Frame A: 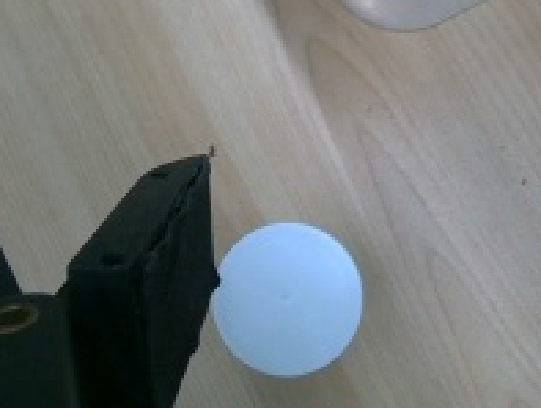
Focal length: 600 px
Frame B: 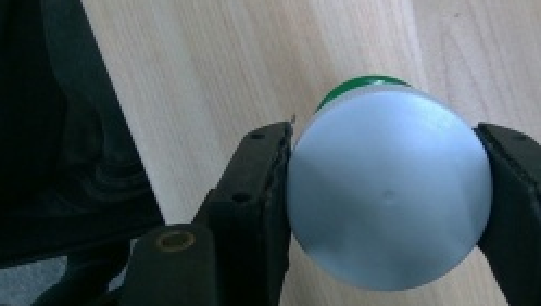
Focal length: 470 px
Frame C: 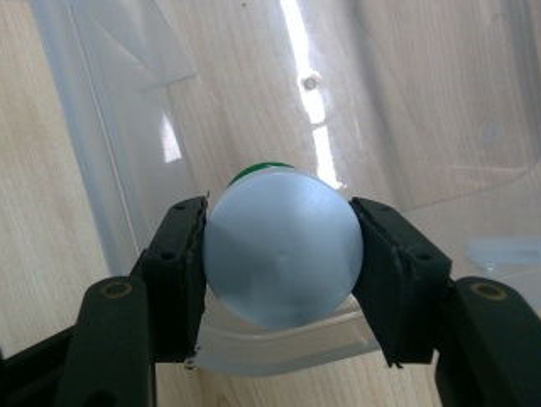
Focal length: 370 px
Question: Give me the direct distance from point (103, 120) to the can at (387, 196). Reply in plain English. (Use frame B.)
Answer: Close to 25.3 cm.

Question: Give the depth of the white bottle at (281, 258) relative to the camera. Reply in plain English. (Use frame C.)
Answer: 8.5 cm from the camera.

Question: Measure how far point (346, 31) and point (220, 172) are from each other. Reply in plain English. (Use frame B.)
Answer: I'd say 7.7 cm.

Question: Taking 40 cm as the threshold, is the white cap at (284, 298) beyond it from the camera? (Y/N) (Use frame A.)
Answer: N

